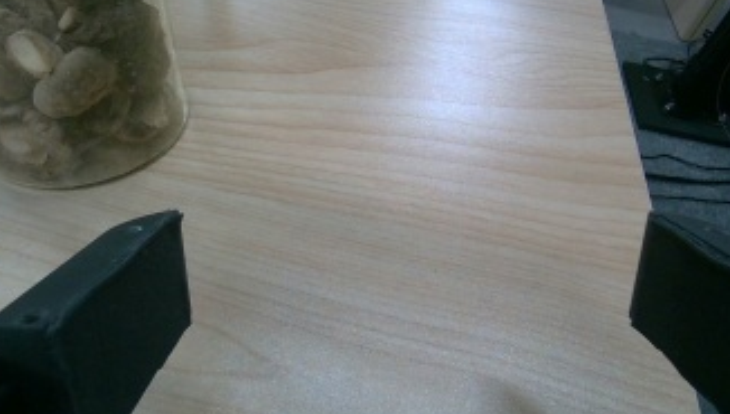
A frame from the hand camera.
I'd like the distance from the camera to pixel [50, 52]. [cm] Round it. Reply in plain English.
Pixel [50, 52] sits about 12 centimetres away.

Determine the distance from pixel [50, 52] to pixel [242, 191]. [cm] Round it. Reply in plain English.
Close to 6 centimetres.

Estimate, in the real 3D scene, the distance from pixel [191, 283] to pixel [500, 265]. [cm] Round it. Reply in plain English.
roughly 9 centimetres

